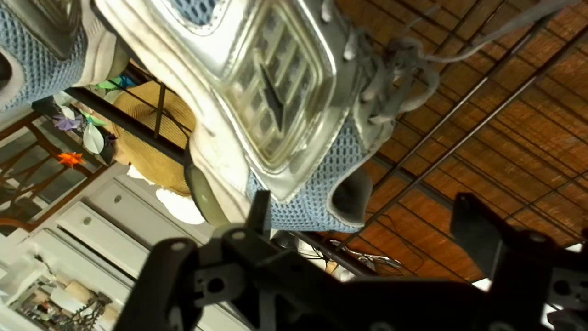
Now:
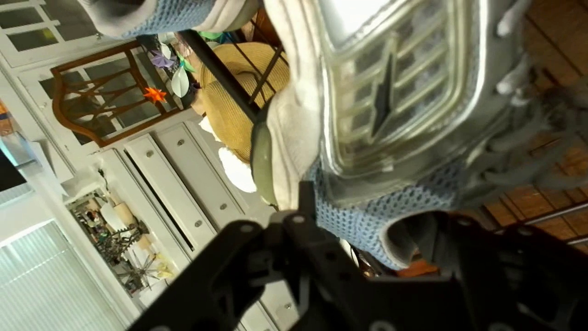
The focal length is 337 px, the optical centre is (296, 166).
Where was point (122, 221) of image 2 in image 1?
[78, 300]
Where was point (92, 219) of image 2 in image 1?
[45, 312]
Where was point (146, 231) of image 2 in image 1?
[108, 301]
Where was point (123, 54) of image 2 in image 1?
[25, 129]
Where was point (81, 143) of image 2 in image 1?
[6, 235]
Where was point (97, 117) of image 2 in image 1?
[16, 202]
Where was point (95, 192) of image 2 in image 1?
[39, 281]
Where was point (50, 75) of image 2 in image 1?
out of view
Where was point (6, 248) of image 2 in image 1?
out of view
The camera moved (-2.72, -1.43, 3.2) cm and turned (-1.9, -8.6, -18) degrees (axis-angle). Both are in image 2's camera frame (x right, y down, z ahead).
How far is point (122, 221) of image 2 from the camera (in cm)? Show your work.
In image 1: (78, 300)
Lens distortion: small
Corrected for the turn = (78, 300) rotated by (1.9, 8.6, 18) degrees = (120, 217)
Shift in y = 217 - 221 = -4 px, too small to triangulate
Depth ≈ 192.9 cm
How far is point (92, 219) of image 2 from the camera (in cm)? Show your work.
In image 1: (45, 312)
Lens distortion: small
Corrected for the turn = (45, 312) rotated by (1.9, 8.6, 18) degrees = (91, 218)
Shift in x = 91 - 92 = -1 px, too small to triangulate
Depth ≈ 218.0 cm
